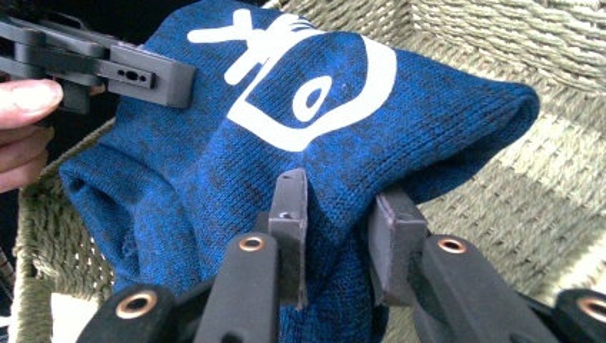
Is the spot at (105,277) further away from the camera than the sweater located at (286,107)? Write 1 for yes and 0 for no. 1
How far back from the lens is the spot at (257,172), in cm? Around 11.0 cm.
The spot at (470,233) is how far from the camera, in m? Around 0.210 m.
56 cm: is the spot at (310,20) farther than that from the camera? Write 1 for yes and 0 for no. 0
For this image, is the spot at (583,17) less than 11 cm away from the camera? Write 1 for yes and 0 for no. 0
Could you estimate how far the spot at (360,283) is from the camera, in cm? Around 8.7 cm.
